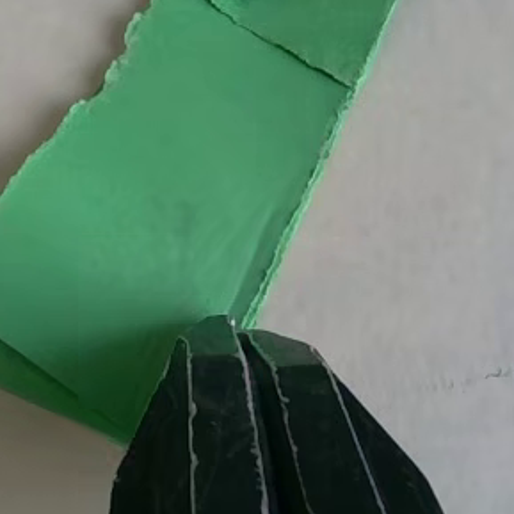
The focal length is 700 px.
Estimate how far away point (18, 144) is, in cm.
11.6
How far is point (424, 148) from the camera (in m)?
0.124
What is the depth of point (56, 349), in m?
0.098
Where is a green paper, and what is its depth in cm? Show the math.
Position in the image: (146, 223)
Edge pixels: (113, 65), (301, 209)
Apparent size = √((301 − 113)² + (209 − 65)²) = 237 px
True size ≈ 4.2 cm
Depth = focal length × true size / apparent size = 700 × 4.2 / 237 = 12.4 cm
